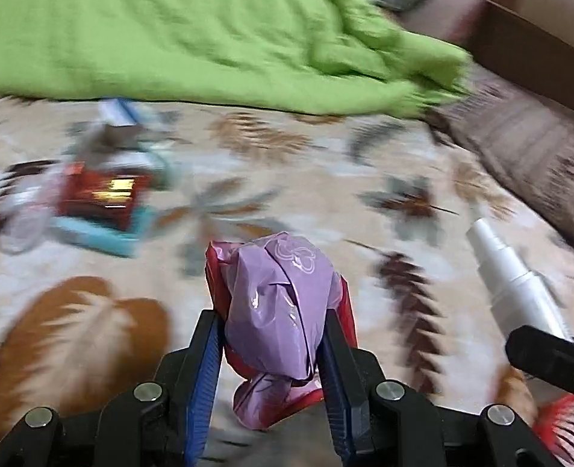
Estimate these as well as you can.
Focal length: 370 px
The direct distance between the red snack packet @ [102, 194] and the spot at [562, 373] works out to 314 millimetres.
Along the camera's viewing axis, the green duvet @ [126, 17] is 481 millimetres out.
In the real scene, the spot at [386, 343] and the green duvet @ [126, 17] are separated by 584 millimetres, point to point.
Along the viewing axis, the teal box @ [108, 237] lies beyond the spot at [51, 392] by 96 millimetres.
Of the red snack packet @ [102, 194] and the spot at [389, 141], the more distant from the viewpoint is the spot at [389, 141].
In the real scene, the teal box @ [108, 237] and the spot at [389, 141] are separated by 483 millimetres, point to point.
